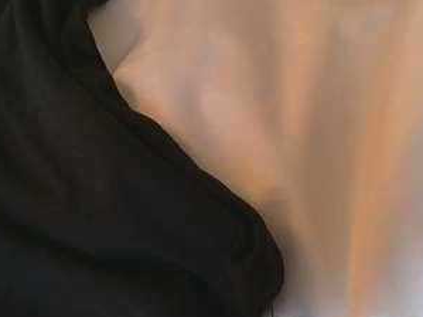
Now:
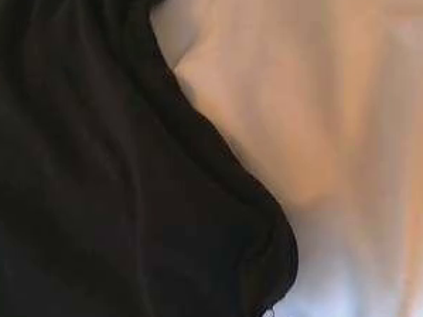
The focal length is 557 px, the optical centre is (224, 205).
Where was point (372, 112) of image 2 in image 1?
[316, 109]
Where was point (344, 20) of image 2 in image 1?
[288, 14]
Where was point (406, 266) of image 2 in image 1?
[355, 271]
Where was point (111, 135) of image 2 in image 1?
[49, 144]
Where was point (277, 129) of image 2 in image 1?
[219, 131]
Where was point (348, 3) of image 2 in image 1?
out of view
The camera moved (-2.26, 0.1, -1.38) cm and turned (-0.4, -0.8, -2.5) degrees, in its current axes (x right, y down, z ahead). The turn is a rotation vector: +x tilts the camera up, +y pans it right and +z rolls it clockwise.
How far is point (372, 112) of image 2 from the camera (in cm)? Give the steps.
Same point in image 1: (316, 109)
Lens distortion: small
Corrected for the turn = (316, 109) rotated by (0.4, 0.8, 2.5) degrees = (328, 109)
Shift in x = 328 - 372 = -44 px
Pixels from centre = 328 - 224 = 104 px
Depth = (focal length · move right - pixels from centre · move ahead) / shift = (557 · (-2.26) - 104 · (-1.38)) / (-44) = (-1258.82 - (-143.52)) / (-44) = -1115.3 / (-44) = 25.3 cm
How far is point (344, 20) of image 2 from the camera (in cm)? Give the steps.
Same point in image 1: (288, 14)
Lens distortion: small
Corrected for the turn = (288, 14) rotated by (0.4, 0.8, 2.5) degrees = (304, 12)
Shift in x = 304 - 344 = -40 px
Pixels from centre = 304 - 224 = 80 px
Depth = (focal length · move right - pixels from centre · move ahead) / shift = (557 · (-2.26) - 80 · (-1.38)) / (-40) = (-1258.82 - (-110.4)) / (-40) = -1148.42 / (-40) = 28.7 cm
